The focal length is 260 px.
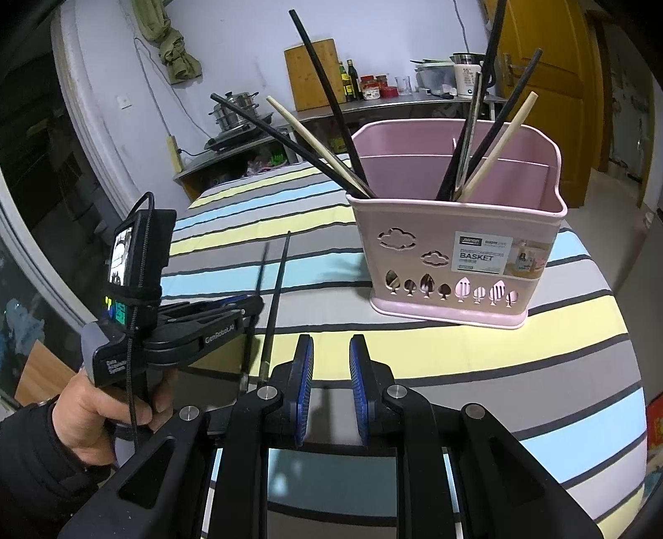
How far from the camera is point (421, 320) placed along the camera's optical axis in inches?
8.07

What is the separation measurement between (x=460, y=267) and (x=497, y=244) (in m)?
0.033

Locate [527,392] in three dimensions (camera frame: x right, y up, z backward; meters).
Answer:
(0.145, -0.088, -0.131)

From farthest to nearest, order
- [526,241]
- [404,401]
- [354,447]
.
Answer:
[354,447]
[526,241]
[404,401]

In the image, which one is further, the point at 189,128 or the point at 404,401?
the point at 189,128

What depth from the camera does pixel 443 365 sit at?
171 millimetres

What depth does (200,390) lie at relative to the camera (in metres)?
0.206

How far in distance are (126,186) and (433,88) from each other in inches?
67.18

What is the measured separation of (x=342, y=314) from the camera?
0.760 ft

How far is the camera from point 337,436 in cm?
15.3

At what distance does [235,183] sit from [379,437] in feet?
2.226

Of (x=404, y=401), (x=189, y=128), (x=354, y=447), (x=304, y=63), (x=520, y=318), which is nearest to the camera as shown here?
(x=404, y=401)

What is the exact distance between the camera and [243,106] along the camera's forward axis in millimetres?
1135

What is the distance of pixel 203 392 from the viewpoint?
203 mm

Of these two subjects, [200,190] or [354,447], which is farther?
[200,190]

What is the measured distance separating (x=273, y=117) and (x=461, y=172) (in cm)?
161.4

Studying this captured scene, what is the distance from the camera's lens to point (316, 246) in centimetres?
31.5

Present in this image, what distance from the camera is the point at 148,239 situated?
0.129 meters

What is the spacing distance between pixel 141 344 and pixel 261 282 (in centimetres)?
18.0

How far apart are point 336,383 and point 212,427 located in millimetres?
133

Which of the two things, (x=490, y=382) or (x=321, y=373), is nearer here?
(x=490, y=382)

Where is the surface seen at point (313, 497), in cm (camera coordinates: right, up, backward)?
(-1.2, -15.3, -12.1)

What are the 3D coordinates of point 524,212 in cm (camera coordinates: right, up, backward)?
(10.7, 3.3, -11.1)
